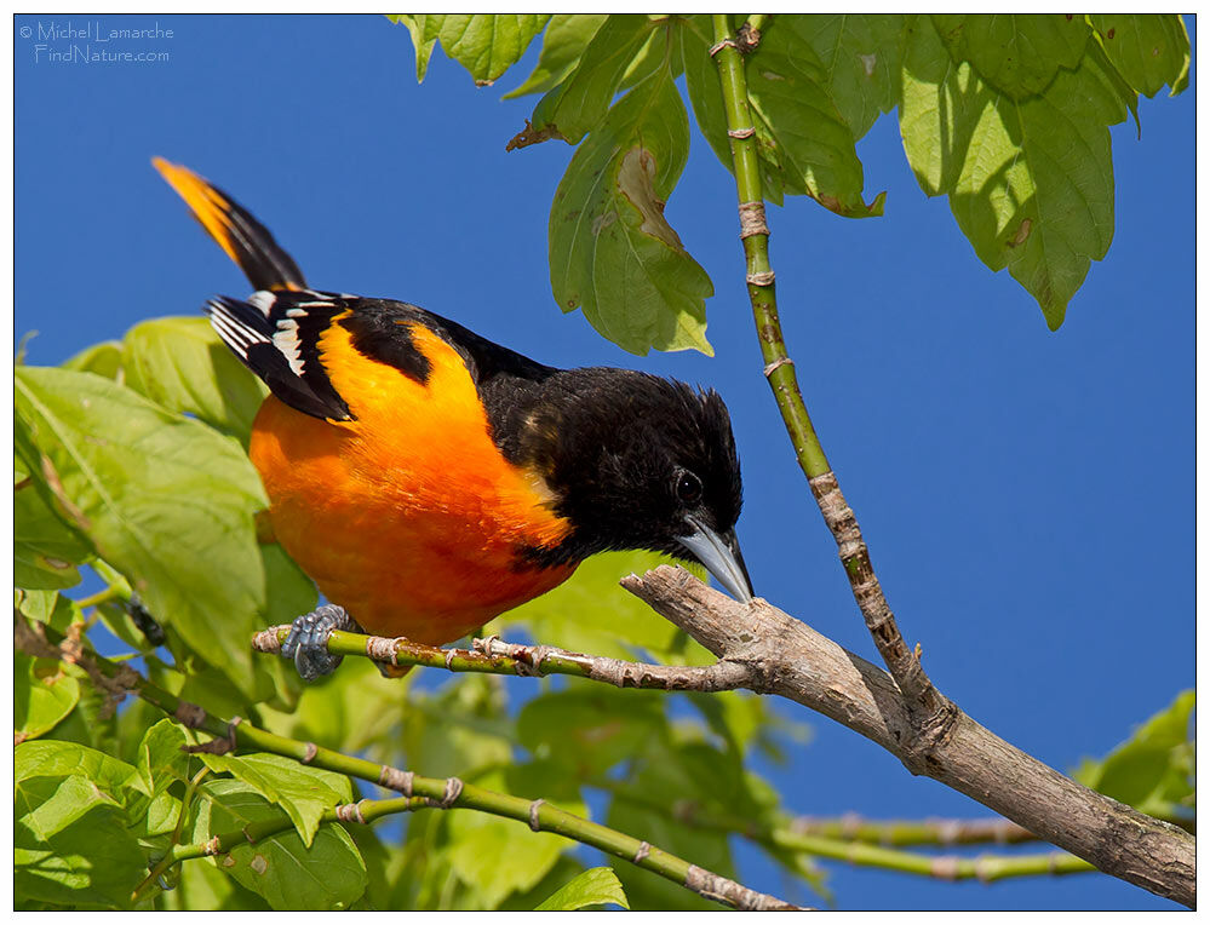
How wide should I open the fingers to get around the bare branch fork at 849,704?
12 millimeters
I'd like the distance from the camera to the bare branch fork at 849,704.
356 millimeters
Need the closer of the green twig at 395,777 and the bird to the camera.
the green twig
